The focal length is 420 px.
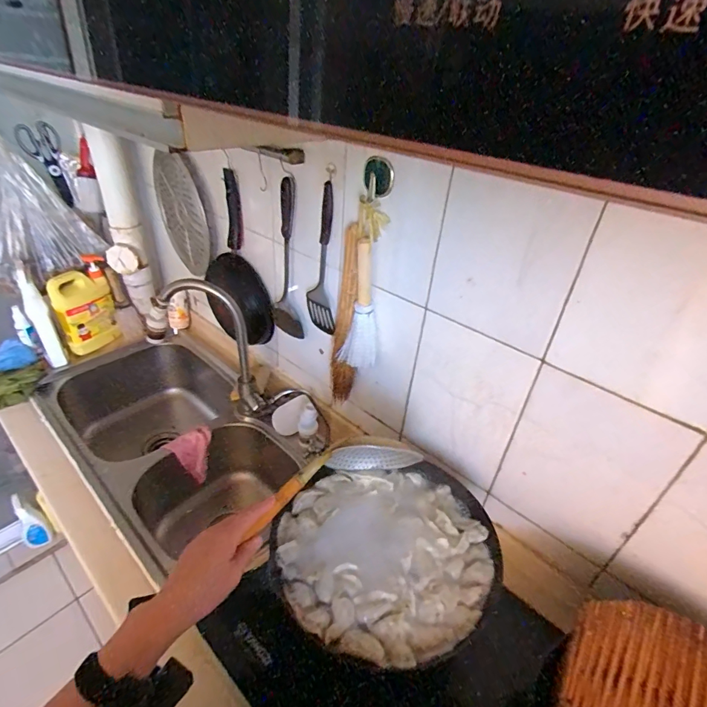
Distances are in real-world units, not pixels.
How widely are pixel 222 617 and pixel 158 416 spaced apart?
74.5 cm

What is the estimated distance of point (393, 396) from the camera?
85.9cm

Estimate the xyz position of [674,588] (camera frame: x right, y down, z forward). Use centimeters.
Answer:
(46.4, 34.0, 60.2)

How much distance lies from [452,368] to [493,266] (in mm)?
193

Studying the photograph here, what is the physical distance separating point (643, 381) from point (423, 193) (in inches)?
15.30

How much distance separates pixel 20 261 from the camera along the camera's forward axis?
1.01 m

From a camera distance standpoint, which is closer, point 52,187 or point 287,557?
point 287,557

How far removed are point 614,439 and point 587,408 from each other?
0.175 ft

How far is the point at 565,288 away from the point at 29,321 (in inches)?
47.90

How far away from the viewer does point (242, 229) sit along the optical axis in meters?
0.95

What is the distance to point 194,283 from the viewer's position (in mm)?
855

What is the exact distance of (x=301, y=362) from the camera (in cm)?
105.9

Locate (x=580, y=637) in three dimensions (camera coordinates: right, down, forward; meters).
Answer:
(0.288, 0.360, 0.529)

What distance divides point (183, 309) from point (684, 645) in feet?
4.23

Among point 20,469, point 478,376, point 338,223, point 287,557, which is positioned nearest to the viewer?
point 287,557

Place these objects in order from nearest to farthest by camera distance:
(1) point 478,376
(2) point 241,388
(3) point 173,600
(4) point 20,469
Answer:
(3) point 173,600 < (1) point 478,376 < (2) point 241,388 < (4) point 20,469

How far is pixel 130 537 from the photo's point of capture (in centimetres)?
82.5

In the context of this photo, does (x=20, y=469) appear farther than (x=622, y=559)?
Yes

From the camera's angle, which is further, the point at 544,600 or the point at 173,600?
the point at 544,600

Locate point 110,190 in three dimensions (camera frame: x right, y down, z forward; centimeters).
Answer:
(-65.1, -43.6, 111.6)

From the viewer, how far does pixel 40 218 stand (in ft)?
3.49

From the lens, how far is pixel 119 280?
3.808ft

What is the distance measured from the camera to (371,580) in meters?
0.58
